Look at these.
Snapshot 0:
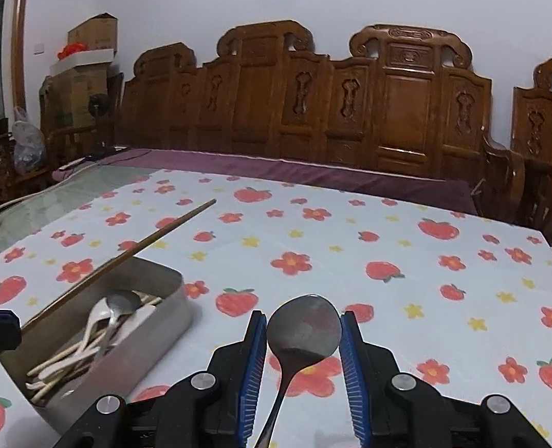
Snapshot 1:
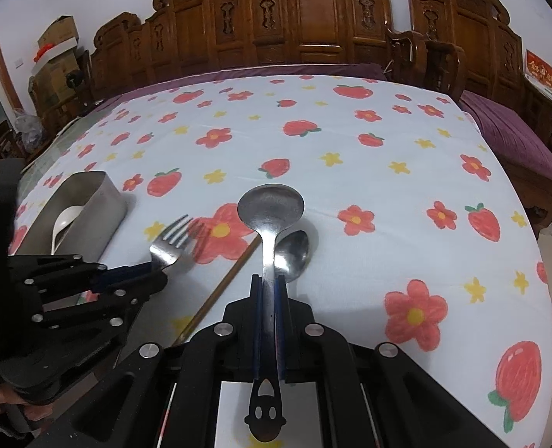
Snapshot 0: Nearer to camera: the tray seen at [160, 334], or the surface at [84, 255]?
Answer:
the tray seen at [160, 334]
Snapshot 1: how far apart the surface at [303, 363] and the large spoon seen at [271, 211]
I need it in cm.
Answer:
about 9.8 centimetres
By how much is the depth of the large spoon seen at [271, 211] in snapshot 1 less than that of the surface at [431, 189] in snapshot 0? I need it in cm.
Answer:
87.3 centimetres
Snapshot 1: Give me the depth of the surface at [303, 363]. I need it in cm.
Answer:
about 6.9 centimetres
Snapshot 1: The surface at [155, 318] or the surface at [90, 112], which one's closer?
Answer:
the surface at [155, 318]
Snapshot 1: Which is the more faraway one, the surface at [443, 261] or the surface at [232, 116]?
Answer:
the surface at [232, 116]
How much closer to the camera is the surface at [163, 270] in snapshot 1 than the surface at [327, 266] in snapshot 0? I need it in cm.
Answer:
23.0 centimetres
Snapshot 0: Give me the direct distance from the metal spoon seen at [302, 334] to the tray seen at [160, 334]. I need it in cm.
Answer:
about 22.3 centimetres
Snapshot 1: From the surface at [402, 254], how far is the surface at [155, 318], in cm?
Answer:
about 21.1 centimetres
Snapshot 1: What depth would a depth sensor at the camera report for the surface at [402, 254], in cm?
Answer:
about 17.9 centimetres
